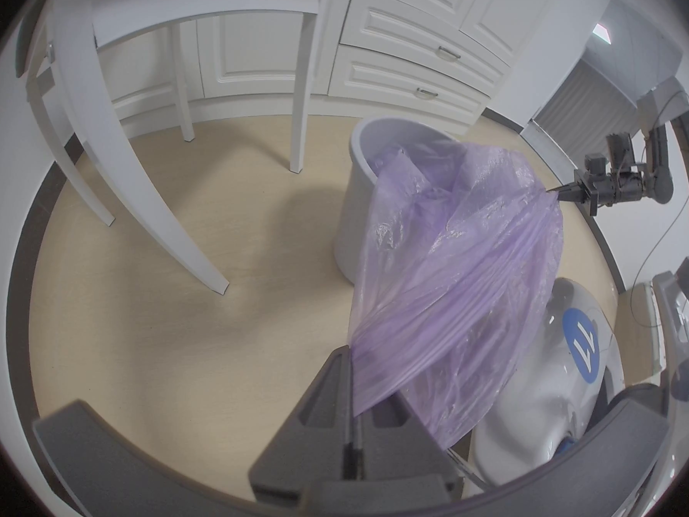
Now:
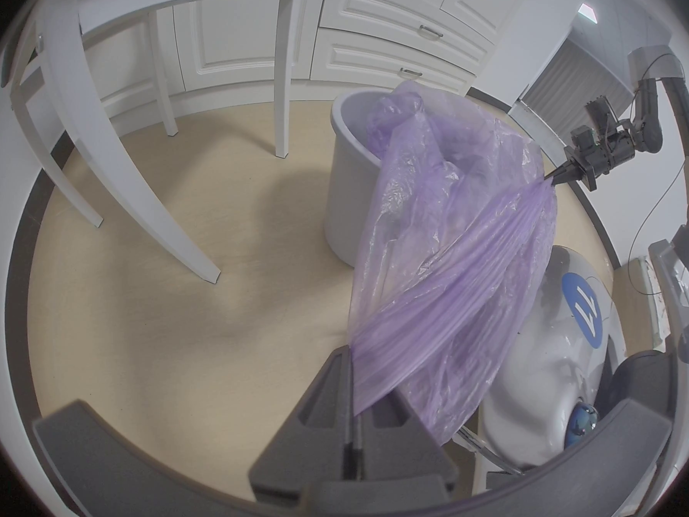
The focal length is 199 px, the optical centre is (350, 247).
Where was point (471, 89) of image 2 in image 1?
[486, 110]
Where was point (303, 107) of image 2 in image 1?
[320, 123]
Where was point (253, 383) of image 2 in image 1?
[253, 395]
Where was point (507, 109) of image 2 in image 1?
[519, 129]
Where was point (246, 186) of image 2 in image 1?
[259, 199]
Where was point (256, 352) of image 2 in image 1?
[259, 365]
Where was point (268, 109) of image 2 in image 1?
[285, 122]
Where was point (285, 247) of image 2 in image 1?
[294, 264]
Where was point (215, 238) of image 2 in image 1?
[226, 249]
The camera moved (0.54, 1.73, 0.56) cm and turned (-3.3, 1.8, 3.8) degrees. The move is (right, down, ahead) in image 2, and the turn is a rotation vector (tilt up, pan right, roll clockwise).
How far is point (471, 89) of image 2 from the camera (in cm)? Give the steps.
Match in image 1: (486, 110)
Lens distortion: too large to triangulate
Depth ~ 132.9 cm
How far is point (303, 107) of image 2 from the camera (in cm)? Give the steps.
Match in image 1: (320, 123)
Lens distortion: too large to triangulate
Depth ~ 59.0 cm
